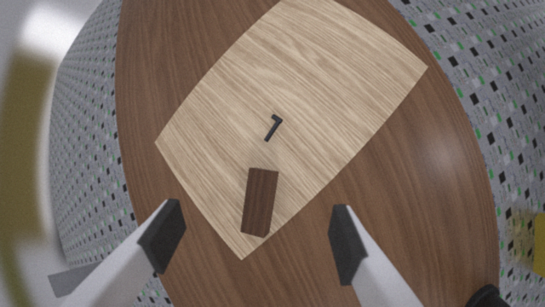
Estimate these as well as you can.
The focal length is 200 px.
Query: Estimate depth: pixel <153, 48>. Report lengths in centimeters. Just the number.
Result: 40.9
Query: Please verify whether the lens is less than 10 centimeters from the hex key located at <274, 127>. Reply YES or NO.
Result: NO
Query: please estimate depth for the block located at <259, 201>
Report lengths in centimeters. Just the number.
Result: 26.9
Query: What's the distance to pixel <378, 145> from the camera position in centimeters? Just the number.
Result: 25.8
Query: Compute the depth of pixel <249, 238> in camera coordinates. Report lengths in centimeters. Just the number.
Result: 30.0
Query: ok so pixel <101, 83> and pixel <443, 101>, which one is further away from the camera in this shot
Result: pixel <101, 83>
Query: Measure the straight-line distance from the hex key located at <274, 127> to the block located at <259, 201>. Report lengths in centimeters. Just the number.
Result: 10.8
